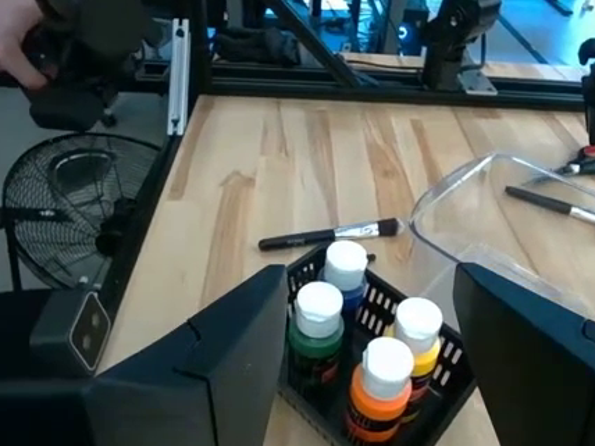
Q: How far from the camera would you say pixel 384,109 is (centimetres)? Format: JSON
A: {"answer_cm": 65.1}
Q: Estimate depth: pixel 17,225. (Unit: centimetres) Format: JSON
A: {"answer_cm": 121.1}
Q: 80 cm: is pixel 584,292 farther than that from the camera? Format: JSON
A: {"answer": false}
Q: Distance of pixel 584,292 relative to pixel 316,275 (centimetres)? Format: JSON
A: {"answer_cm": 25.5}
